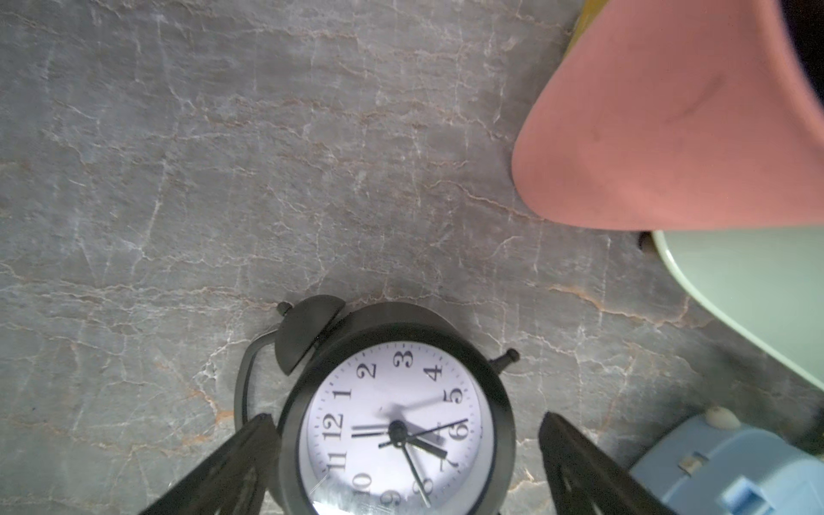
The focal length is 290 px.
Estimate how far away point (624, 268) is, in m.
0.15
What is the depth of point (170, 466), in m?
0.13
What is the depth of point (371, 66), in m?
0.14
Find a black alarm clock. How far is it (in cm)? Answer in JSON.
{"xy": [396, 426], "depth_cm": 10.7}
